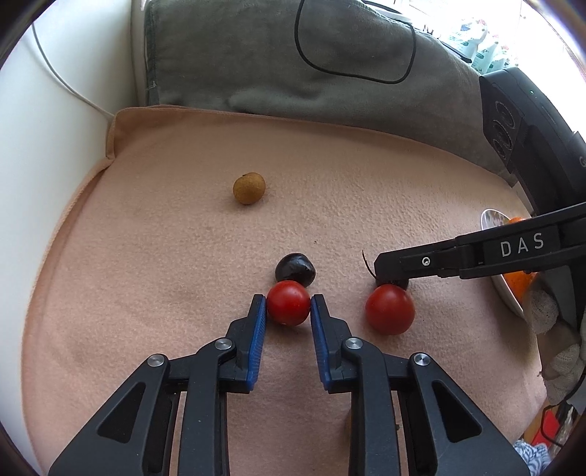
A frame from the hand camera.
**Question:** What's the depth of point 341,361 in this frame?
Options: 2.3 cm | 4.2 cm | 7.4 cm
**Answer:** 7.4 cm

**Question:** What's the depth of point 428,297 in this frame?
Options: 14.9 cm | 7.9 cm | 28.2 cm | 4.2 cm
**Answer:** 14.9 cm

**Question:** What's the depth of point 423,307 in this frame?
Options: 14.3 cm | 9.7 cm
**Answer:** 14.3 cm

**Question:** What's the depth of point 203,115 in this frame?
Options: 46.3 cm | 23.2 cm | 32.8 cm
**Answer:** 23.2 cm

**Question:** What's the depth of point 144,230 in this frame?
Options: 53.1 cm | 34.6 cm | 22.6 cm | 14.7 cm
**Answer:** 14.7 cm

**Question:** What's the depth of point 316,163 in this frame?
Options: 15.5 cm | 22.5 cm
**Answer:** 22.5 cm

